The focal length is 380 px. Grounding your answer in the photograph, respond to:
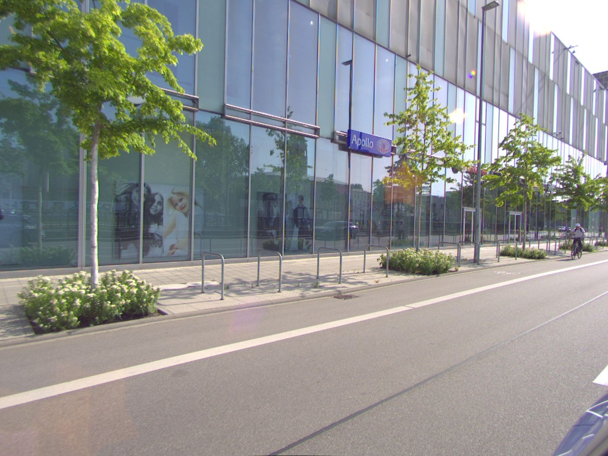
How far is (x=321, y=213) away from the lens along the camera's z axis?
6298 centimetres

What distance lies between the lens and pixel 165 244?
11.8 metres

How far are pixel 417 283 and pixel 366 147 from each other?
24.9ft

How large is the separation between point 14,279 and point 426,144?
1226 centimetres

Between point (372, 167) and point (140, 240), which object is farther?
point (372, 167)

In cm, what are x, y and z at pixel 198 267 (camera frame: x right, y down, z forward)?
(-304, 111, 1082)

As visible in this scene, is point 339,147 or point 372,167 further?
point 372,167

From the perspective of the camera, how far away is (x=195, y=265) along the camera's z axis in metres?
11.1

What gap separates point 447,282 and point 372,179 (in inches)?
291

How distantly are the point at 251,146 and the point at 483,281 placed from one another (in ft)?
26.3

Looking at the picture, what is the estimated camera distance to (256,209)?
126 feet

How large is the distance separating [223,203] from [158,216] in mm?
2413

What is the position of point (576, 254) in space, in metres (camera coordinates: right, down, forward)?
(15.40, 1.42, 21.72)

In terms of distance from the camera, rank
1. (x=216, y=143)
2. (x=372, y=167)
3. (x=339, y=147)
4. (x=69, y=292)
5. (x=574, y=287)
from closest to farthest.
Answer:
(x=69, y=292) → (x=216, y=143) → (x=574, y=287) → (x=339, y=147) → (x=372, y=167)

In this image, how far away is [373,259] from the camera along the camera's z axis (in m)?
14.7

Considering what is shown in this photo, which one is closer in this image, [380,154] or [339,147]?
[339,147]

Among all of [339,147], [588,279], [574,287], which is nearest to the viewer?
[574,287]

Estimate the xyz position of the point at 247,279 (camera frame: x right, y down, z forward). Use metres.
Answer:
(-1.48, 1.28, 9.79)

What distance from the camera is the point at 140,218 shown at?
37.0 ft

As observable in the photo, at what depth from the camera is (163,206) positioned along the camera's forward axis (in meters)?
11.7

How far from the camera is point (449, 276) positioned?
11.3 metres

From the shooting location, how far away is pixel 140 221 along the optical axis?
11.3 meters

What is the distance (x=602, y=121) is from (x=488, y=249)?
117 feet
